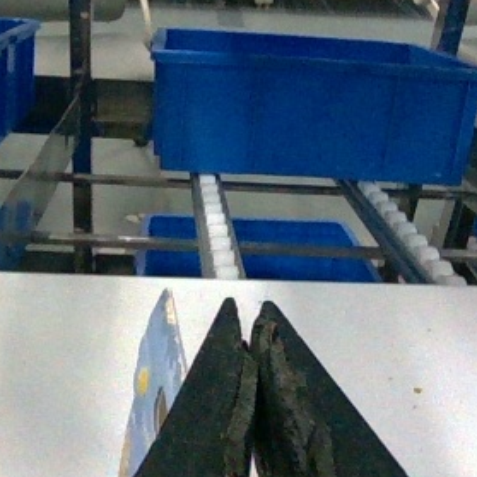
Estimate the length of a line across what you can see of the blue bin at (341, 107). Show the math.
Actual span ≈ 44.1 cm
Opposite edges: (155, 98), (476, 114)
Span in pixels = √((476 - 155)² + (114 - 98)²) = 321 px
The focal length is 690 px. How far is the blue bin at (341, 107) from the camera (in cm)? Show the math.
Distance = focal length × actual span / span in pixels = 690 × 44.1 / 321 = 94.8 cm
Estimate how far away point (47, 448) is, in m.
0.403
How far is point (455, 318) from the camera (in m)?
0.530
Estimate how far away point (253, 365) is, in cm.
8.4
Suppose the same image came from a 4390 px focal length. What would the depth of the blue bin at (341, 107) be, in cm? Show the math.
Distance = focal length × actual span / span in pixels = 4390 × 44.1 / 321 = 603.1 cm
